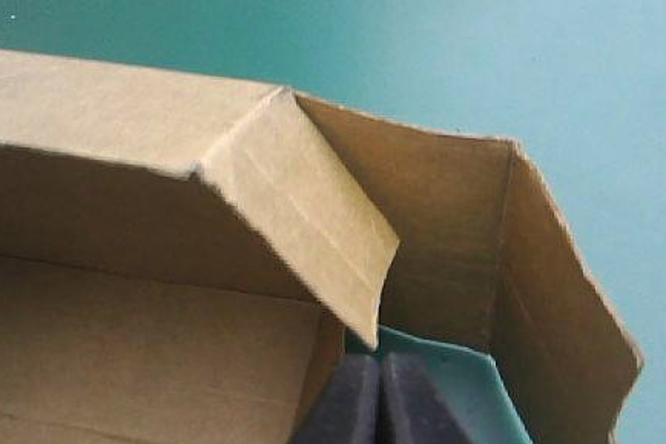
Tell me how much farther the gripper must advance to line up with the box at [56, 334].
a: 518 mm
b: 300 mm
b

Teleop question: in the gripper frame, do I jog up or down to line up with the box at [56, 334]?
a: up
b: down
b

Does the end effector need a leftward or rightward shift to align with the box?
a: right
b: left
b

